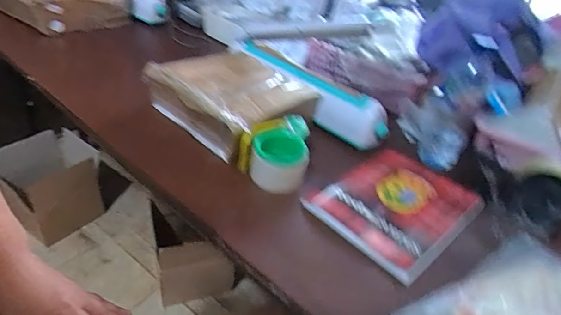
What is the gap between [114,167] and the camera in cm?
167.5

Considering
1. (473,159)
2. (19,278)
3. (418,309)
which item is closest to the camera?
(19,278)

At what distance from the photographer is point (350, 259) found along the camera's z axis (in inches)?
18.98

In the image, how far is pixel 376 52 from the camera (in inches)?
30.54

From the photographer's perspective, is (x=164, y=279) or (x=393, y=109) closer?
(x=393, y=109)

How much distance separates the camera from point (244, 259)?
447 millimetres

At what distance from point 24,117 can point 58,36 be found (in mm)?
521

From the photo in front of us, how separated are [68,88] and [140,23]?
27.9 centimetres

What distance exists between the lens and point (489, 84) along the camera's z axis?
60.5cm

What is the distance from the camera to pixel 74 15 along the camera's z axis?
3.184 feet

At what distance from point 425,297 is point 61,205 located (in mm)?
1306

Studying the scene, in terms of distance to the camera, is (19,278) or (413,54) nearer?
(19,278)

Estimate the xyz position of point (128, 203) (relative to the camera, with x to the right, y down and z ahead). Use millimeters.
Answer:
(-608, 186, 1488)

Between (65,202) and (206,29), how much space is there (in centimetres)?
79.9

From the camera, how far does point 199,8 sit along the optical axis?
1103mm

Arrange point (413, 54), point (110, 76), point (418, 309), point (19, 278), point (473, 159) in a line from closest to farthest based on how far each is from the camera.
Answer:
1. point (19, 278)
2. point (418, 309)
3. point (473, 159)
4. point (413, 54)
5. point (110, 76)

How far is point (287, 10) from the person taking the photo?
1159mm

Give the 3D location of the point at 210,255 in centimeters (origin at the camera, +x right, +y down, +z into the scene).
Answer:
(-20.1, 28.2, 107.2)

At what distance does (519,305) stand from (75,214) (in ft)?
4.407

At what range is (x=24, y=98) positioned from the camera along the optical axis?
1294 millimetres

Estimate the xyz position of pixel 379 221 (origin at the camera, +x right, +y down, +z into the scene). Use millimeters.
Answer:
(140, 90, 526)

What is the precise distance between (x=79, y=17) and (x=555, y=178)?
1.106 meters

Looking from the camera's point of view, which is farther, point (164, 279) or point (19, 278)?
point (164, 279)
